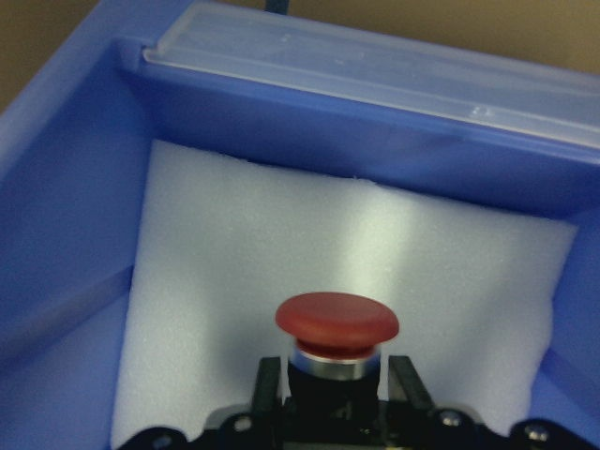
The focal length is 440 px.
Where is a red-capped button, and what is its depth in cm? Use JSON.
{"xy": [332, 323], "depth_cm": 13.7}
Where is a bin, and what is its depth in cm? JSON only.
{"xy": [463, 126], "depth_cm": 13.6}
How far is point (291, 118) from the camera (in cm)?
14.5
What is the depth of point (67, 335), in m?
0.141
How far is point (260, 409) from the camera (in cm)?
12.1
